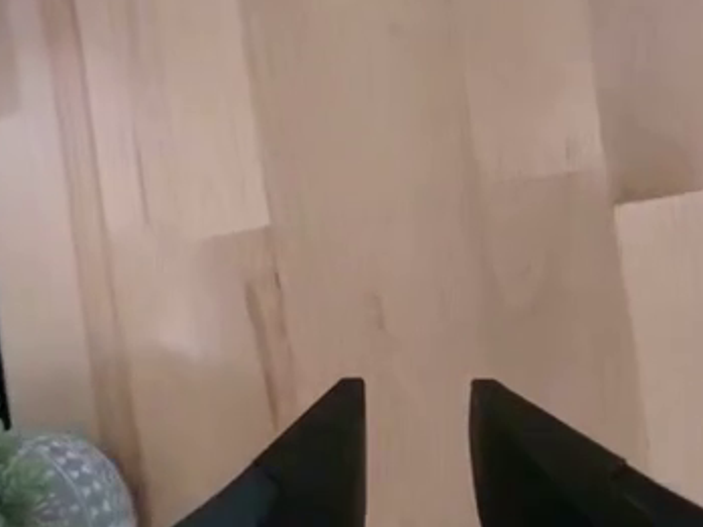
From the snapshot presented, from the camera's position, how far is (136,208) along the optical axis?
32.1 cm

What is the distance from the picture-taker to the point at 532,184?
0.245 meters

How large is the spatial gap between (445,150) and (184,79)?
0.132 metres

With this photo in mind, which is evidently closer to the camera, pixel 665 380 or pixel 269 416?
pixel 665 380

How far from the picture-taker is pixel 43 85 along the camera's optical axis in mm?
346

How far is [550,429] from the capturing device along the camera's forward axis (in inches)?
3.26

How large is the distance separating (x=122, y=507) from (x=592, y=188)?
25.3 cm

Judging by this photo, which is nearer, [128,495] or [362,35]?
[362,35]

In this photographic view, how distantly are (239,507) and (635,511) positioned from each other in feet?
0.125

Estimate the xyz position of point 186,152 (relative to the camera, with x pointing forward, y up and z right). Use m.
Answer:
(0.309, 0.051, -0.077)

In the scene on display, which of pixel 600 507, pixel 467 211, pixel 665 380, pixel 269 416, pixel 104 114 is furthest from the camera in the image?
pixel 104 114

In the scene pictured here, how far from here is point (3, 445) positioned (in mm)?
265

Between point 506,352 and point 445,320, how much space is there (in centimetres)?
2.7

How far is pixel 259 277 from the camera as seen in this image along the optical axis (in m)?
0.293

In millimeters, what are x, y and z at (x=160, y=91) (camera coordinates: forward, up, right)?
(315, 81, -90)

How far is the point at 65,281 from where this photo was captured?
0.341m

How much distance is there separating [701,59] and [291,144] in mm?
159

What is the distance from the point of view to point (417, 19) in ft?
0.863

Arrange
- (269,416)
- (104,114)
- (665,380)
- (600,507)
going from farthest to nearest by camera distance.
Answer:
(104,114), (269,416), (665,380), (600,507)

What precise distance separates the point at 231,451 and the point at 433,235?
0.137 m

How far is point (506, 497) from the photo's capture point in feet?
0.280

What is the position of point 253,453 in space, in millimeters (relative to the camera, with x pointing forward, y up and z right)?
(294, -87, -45)

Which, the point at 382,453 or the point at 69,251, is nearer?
the point at 382,453
